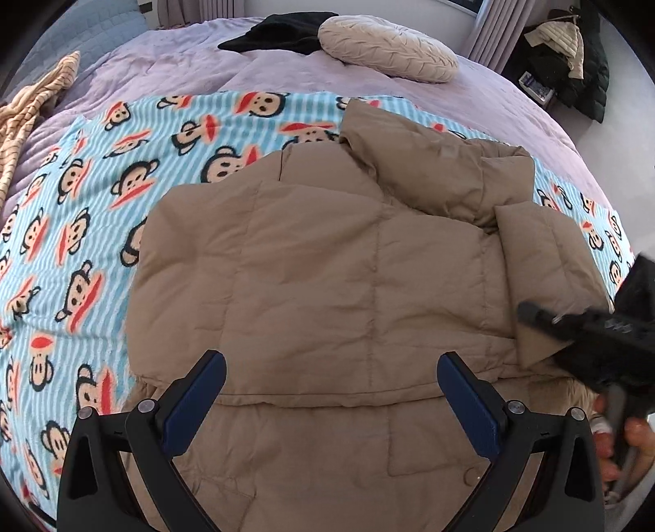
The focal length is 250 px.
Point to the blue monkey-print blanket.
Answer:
(82, 204)

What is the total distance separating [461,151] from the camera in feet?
0.684

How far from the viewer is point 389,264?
17.9 cm

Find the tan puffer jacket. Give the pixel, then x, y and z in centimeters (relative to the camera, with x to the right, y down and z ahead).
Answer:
[327,286], at (-0.1, 0.5, 16.9)

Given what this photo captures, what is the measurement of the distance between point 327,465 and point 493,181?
28.9 centimetres

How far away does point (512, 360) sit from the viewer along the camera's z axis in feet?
0.544

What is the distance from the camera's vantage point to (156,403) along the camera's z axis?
6.3 cm

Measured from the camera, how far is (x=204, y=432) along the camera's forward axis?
0.417ft

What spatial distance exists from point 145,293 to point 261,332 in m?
0.100

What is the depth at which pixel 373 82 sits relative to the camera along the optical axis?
1.218 feet

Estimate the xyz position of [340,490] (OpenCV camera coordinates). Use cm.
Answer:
(0.7, 13.2, 11.7)

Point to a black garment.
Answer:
(278,30)

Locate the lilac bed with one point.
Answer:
(184, 69)

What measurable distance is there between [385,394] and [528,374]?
0.145m

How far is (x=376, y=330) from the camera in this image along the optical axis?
0.531 ft

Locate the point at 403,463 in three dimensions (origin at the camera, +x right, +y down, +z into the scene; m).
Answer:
(0.048, 0.122, 0.129)

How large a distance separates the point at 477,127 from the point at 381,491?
0.551 m

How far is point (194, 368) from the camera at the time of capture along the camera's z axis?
0.086 m

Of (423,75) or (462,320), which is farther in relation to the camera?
(423,75)

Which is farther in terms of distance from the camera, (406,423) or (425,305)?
(425,305)

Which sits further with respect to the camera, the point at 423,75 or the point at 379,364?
the point at 423,75
